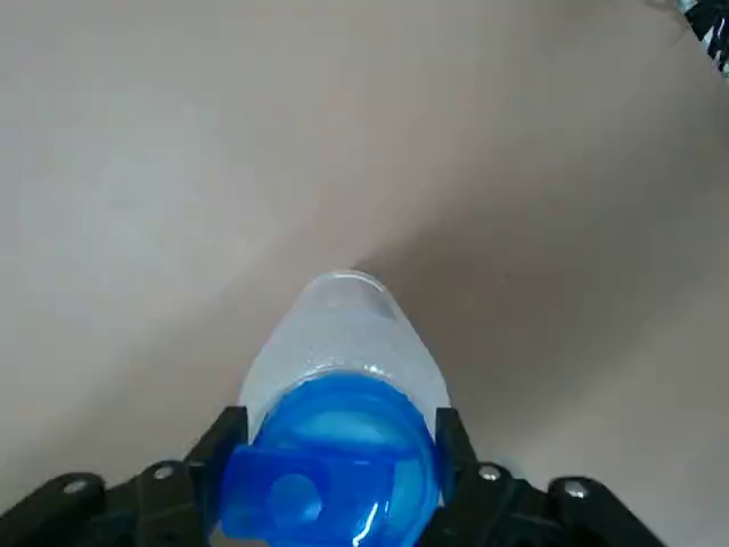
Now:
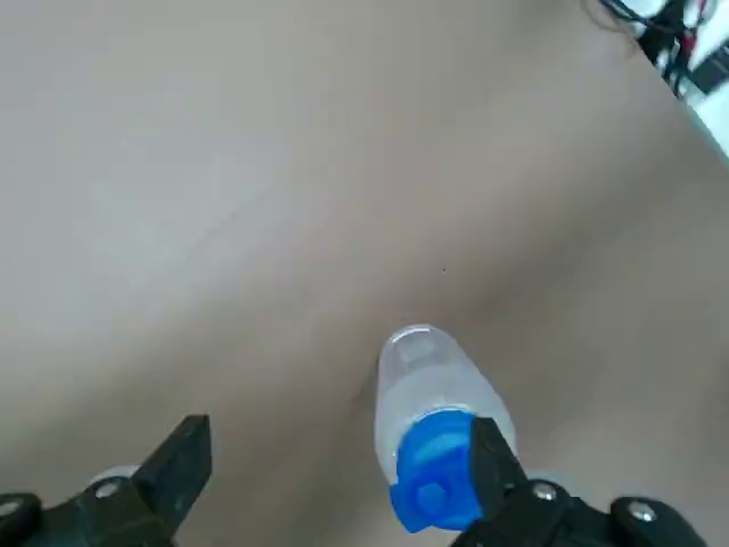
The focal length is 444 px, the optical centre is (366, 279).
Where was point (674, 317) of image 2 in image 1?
[705, 296]
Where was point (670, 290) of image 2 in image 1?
[703, 271]
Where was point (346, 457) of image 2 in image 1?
hidden
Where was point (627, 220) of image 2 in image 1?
[668, 206]
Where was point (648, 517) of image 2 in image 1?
on the gripper
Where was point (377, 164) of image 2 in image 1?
[429, 159]
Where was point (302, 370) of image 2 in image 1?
hidden
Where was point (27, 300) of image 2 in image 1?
[35, 335]
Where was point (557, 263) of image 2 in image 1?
[605, 253]
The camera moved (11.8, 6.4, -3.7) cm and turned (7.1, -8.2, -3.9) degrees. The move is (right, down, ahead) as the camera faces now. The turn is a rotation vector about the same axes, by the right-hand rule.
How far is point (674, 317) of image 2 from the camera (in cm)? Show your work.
Same point in image 1: (705, 296)
Lens distortion: small
Without the rotation = (705, 296) rotated by (-7.1, 8.2, 3.9) degrees = (822, 387)
Shift in x = 822 - 674 = 148 px
Pixels from centre = 822 - 366 = 456 px
Depth = (focal length * move right - pixels from centre * move ahead) / shift = (444 * 11.8 - 456 * (-3.7)) / 148 = (5239.2 - (-1687.2)) / 148 = 6926.4 / 148 = 46.8 cm
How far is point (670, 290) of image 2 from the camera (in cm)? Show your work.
Same point in image 1: (703, 271)
Lens distortion: small
Without the rotation = (703, 271) rotated by (-7.1, 8.2, 3.9) degrees = (818, 358)
Shift in x = 818 - 670 = 148 px
Pixels from centre = 818 - 366 = 452 px
Depth = (focal length * move right - pixels from centre * move ahead) / shift = (444 * 11.8 - 452 * (-3.7)) / 148 = (5239.2 - (-1672.4)) / 148 = 6911.6 / 148 = 46.7 cm
